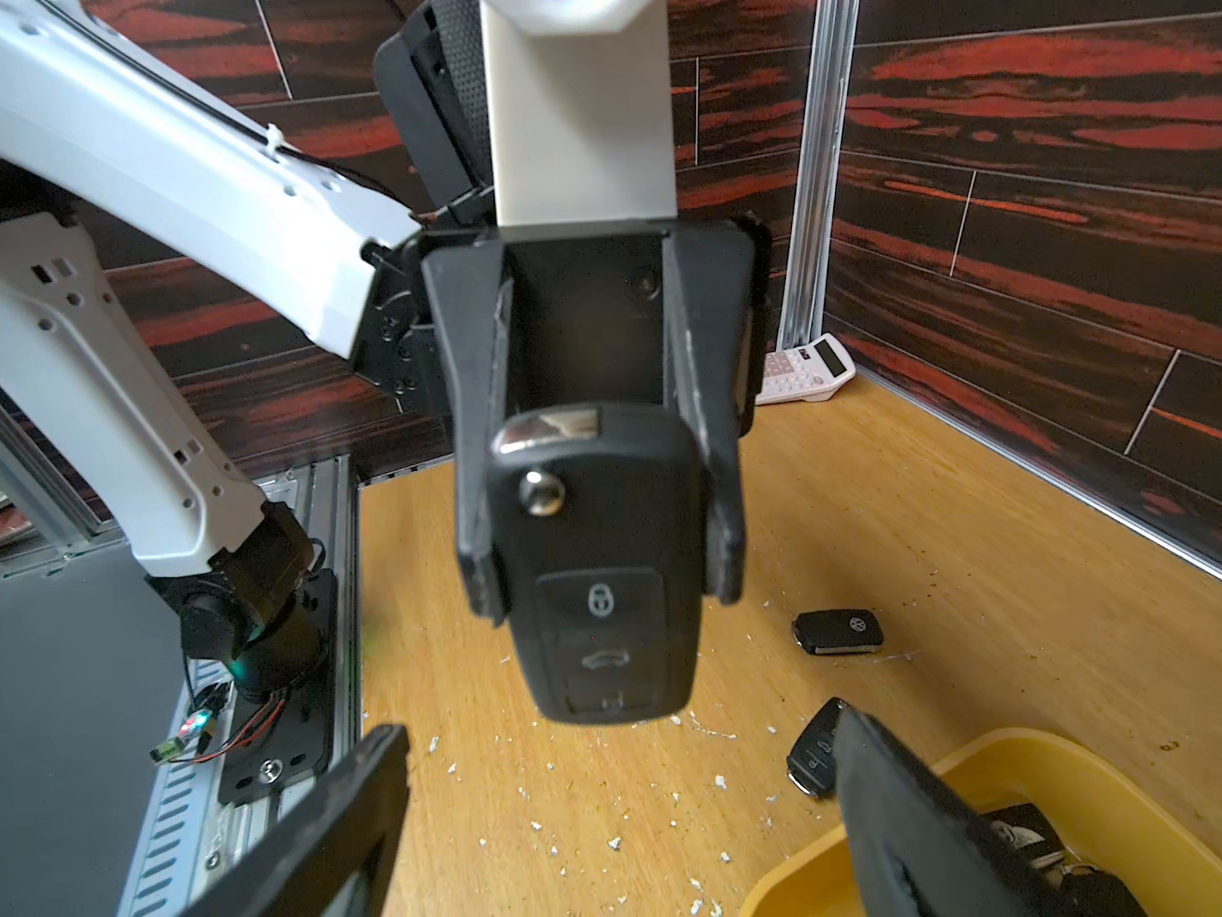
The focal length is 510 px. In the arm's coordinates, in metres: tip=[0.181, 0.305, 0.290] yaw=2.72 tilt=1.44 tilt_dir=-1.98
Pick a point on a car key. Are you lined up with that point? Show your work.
Car key: pixel (599, 573)
Going straight down, the gripper lands: below the image
Gap right in the image ≈ -0.001 m
Gap up in the image ≈ 0.009 m
Image right, in the arm's axes = (cos(yaw), sin(yaw)) = (cos(2.72), sin(2.72)) = (-0.912, 0.409)
Image up, in the arm's axes = (-sin(yaw), cos(yaw)) = (-0.409, -0.912)
Move = gap right · image right + gap up · image up = -0.001 · (-0.912, 0.409) + 0.009 · (-0.409, -0.912) = (-0.003, -0.009) m
New position = tip + move = (0.181, 0.305) + (-0.003, -0.009) = (0.178, 0.296) m
Distance to move = √((-0.003)² + (-0.009)²) = 0.009 m
Lined up (within 0.02 m)? 0.009 < 0.02, so yes
